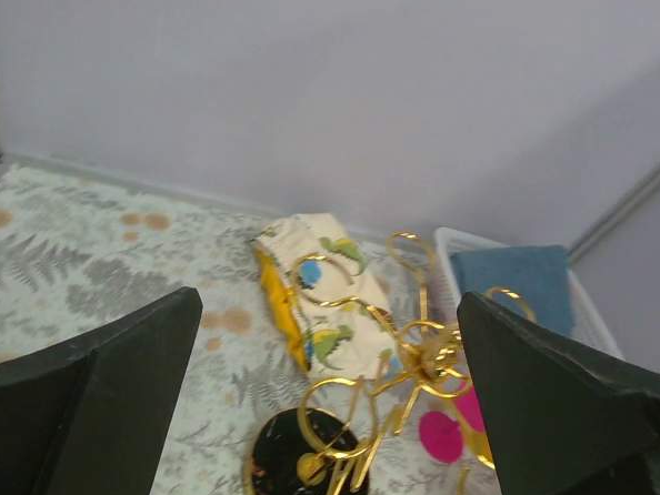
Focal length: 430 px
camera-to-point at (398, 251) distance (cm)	89.6
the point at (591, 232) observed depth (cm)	97.8
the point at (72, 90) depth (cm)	63.5
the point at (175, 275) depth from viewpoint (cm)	64.5
